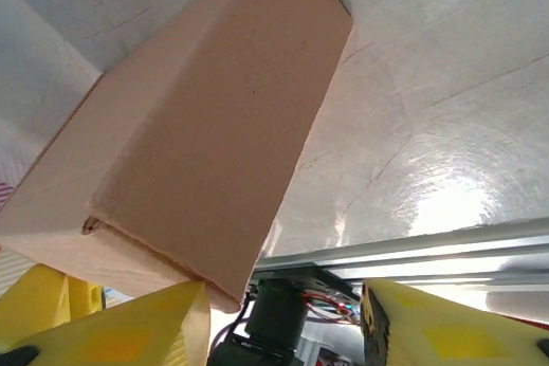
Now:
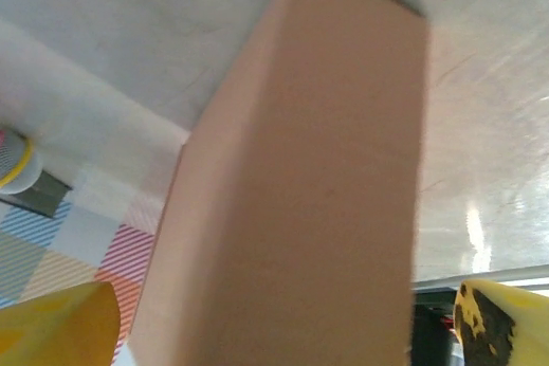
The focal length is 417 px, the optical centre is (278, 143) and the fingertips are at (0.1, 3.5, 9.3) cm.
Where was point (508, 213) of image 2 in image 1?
[373, 188]
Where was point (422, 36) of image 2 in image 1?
[341, 20]
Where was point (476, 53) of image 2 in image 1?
[376, 41]
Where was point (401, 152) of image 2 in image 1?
[314, 96]
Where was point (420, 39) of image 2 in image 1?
[339, 22]
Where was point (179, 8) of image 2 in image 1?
out of view
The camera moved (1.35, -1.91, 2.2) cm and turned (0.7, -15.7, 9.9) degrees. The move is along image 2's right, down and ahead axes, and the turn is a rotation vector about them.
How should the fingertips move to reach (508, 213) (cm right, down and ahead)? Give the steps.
Match in image 1: (373, 188)
Lens distortion: small
With the camera's turn undone = (373, 188) rotated by (-0.7, 15.7, -9.9) degrees = (512, 169)
Shift in y = 169 - 213 = -44 px
Pixels from centre = 169 - 143 = 26 px
Depth = (focal length * move down - pixels from centre * move ahead) / shift = (417 * (-1.91) - 26 * 2.2) / (-44) = (-796.47 - 57.2) / (-44) = -853.67 / (-44) = 19.4 cm
Right of the camera = (x - centre x) * depth / focal length = (508 - 278) * 19.4 / 417 = 10.7 cm
Down from the camera = (y - centre y) * depth / focal length = (213 - 143) * 19.4 / 417 = 3.3 cm
From the fingertips = (right, down, depth) - fingertips = (10.7, 3.3, 19.4) - (0.1, 3.5, 9.3) = (10.6, -0.2, 10.1) cm
Would closing now pinch that exact spot? no
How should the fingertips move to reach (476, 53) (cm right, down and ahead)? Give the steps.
Match in image 1: (376, 41)
Lens distortion: small
With the camera's turn undone = (376, 41) rotated by (-0.7, 15.7, -9.9) degrees = (485, 9)
Shift in y = 9 - 53 = -44 px
Pixels from centre = 9 - 143 = -134 px
Depth = (focal length * move down - pixels from centre * move ahead) / shift = (417 * (-1.91) - (-134) * 2.2) / (-44) = (-796.47 - (-294.8)) / (-44) = -501.67 / (-44) = 11.4 cm
Right of the camera = (x - centre x) * depth / focal length = (476 - 278) * 11.4 / 417 = 5.4 cm
Down from the camera = (y - centre y) * depth / focal length = (53 - 143) * 11.4 / 417 = -2.5 cm
From the fingertips = (right, down, depth) - fingertips = (5.4, -2.5, 11.4) - (0.1, 3.5, 9.3) = (5.3, -6.0, 2.1) cm
Would closing now pinch that exact spot? no
